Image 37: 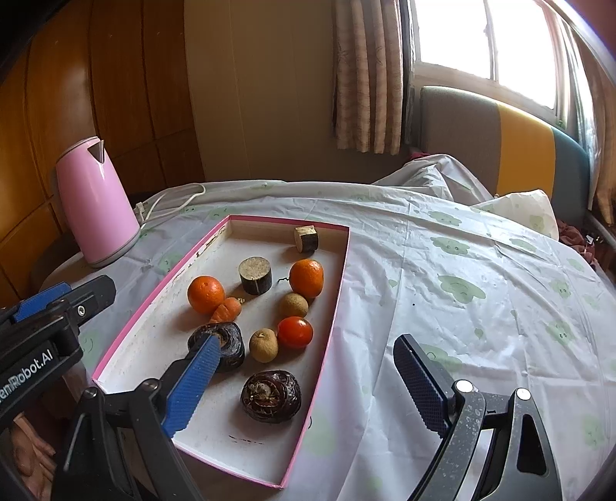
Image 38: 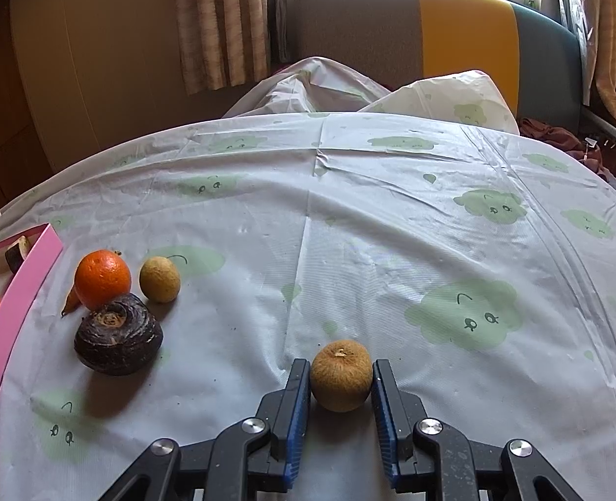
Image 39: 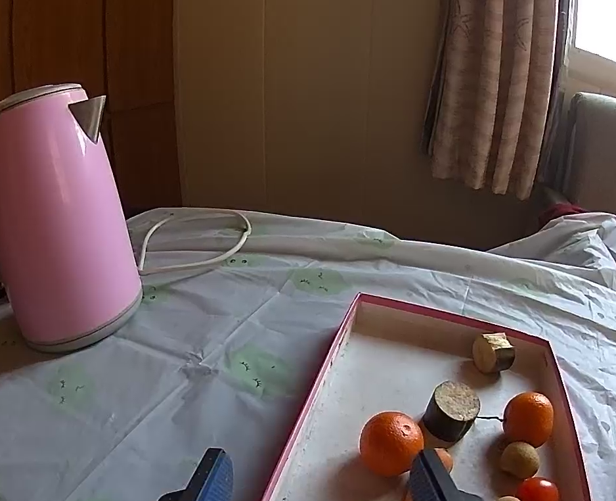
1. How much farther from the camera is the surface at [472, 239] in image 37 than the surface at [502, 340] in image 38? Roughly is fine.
206 millimeters
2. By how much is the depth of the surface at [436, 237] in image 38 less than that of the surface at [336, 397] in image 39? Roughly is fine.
95 millimeters
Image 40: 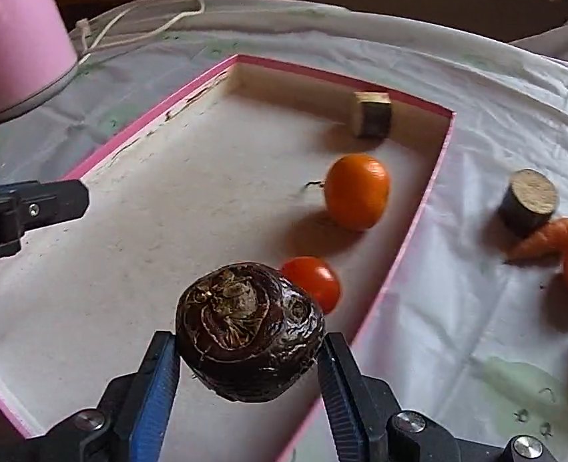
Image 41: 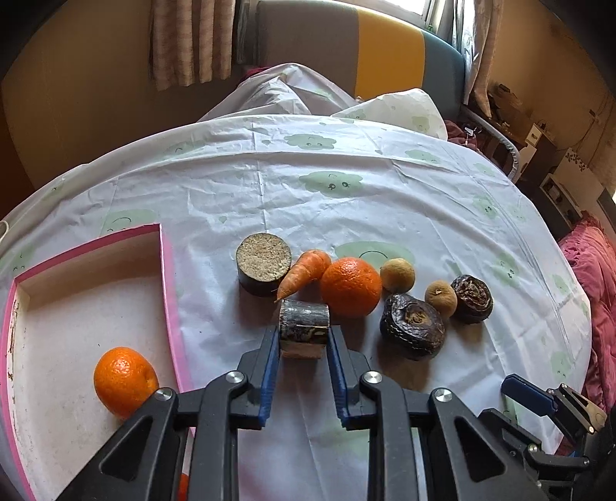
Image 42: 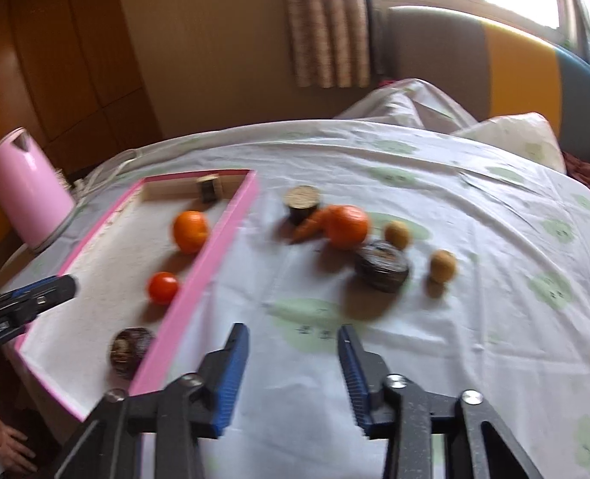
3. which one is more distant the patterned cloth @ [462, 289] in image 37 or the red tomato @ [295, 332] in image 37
the patterned cloth
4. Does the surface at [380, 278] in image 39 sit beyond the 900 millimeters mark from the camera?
no
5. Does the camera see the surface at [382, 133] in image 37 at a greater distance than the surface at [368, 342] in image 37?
yes
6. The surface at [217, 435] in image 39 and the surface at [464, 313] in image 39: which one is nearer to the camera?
the surface at [217, 435] in image 39
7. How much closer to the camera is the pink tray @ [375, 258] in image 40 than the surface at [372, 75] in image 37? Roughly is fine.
523 millimeters
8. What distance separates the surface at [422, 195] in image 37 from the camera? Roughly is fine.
436 millimeters
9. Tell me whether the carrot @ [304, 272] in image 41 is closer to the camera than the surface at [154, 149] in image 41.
yes
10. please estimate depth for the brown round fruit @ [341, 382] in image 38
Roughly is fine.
101 millimeters
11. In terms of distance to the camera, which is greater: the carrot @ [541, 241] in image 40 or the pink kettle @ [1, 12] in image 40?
the pink kettle
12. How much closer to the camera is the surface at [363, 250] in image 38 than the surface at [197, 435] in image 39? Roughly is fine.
66 millimeters
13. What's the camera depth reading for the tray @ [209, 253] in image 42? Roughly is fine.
208 millimeters
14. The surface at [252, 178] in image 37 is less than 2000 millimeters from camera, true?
yes
